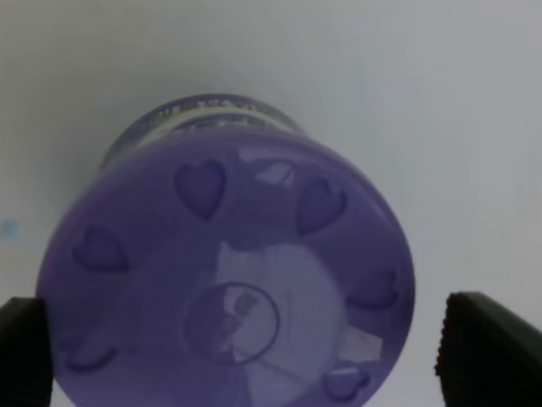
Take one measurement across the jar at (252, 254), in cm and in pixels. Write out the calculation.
Physical size ≈ 6.5 cm
Opposite edges: (46, 254), (409, 254)
Apparent size = 409 − 46 = 363 px
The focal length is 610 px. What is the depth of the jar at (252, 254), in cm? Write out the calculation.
Depth = focal length × physical size ÷ apparent size = 610 × 6.5 ÷ 363 = 10.9 cm
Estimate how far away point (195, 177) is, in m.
0.102
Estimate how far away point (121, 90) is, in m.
0.151
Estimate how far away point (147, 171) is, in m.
0.102
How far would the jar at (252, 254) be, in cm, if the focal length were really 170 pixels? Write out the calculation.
Depth = focal length × physical size ÷ apparent size = 170 × 6.5 ÷ 363 = 3.0 cm
